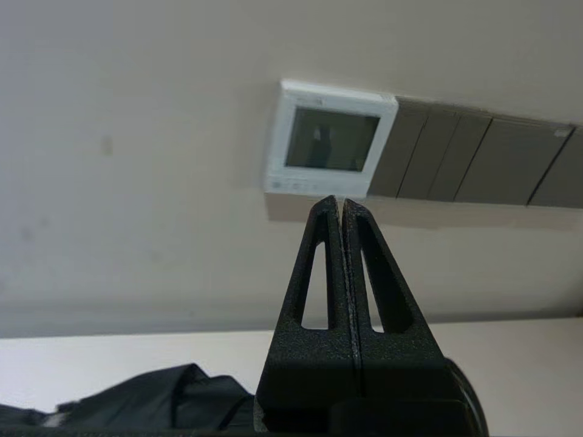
> Estimate the distance between the camera and point (398, 129). Answer in centimetres.
29.4 cm
> Quick one: depth of point (87, 74) in centimetres?
24.8 cm
> If I drew a straight line from point (46, 61) to point (430, 85), how long would it be in centimetres?
25.2 cm
> Next: point (425, 351) or point (430, 85), which is closer to the camera?
point (425, 351)
> Check whether the distance from the camera to point (46, 61) exceeds 10 cm.
yes
> Need the farther of point (532, 291) and point (402, 94) from the camera.
point (532, 291)
